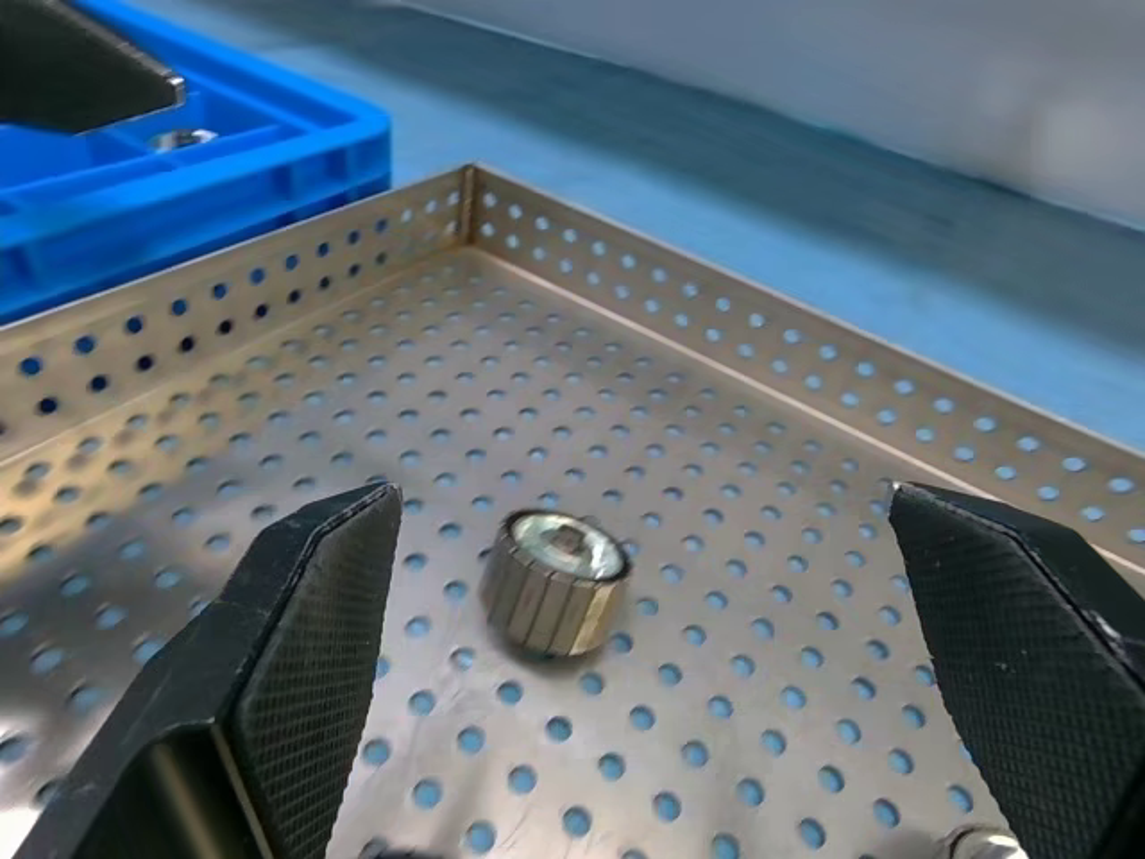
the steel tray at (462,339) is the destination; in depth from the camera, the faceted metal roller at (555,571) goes farther
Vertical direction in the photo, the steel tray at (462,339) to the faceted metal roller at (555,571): down.
